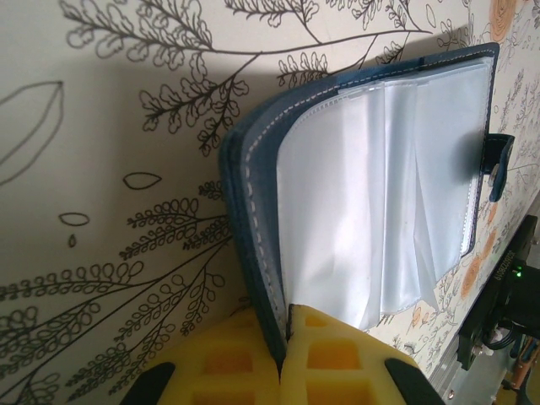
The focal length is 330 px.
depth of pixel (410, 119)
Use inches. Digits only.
4.4
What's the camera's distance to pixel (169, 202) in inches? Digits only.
2.7
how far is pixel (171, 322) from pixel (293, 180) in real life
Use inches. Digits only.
1.8
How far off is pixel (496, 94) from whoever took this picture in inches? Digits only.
7.6
